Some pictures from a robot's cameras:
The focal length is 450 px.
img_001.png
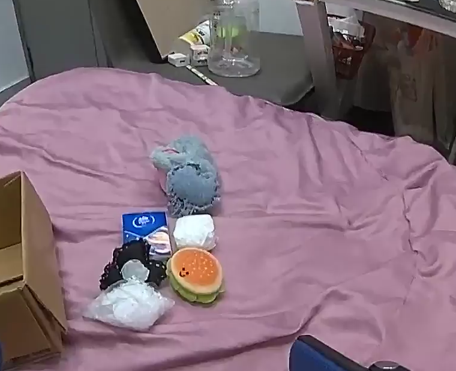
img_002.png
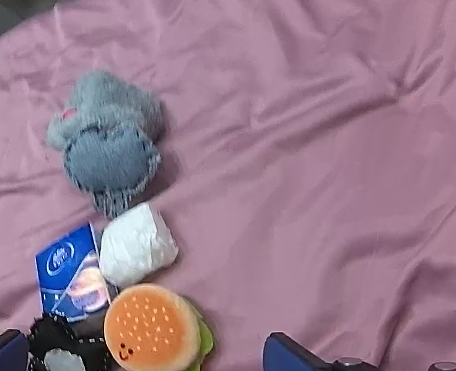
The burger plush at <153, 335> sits 0.22 meters from the camera.
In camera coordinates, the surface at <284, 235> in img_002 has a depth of 0.26 meters.
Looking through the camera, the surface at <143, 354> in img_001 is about 0.38 meters away.
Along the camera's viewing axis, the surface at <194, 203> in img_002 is 0.29 meters out.
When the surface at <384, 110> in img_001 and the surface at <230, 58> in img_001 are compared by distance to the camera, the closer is the surface at <230, 58> in img_001.
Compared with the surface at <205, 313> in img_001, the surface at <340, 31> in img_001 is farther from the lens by 0.60 meters.
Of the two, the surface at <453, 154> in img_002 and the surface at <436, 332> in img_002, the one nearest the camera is the surface at <436, 332> in img_002.
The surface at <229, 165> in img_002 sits 0.29 meters from the camera.
